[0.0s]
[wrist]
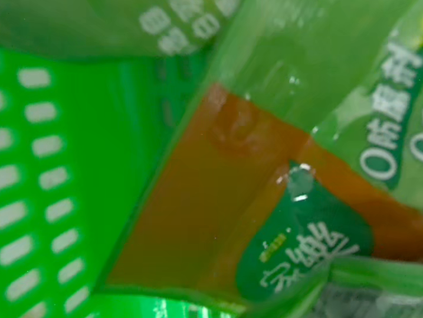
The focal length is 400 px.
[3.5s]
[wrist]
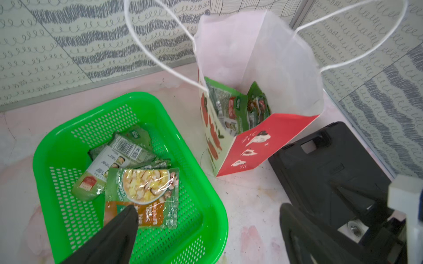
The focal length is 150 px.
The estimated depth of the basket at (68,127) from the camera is 32.0 cm.
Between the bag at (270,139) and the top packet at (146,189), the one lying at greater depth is the top packet.
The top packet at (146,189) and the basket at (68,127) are 21.0 cm apart.
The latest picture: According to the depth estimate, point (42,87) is 44.2 cm from the camera.
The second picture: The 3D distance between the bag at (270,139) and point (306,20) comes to 63.1 cm.
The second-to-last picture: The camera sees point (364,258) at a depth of 8.1 cm.
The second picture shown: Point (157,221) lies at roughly 33.3 cm from the camera.
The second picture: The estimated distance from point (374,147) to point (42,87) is 108.5 cm.
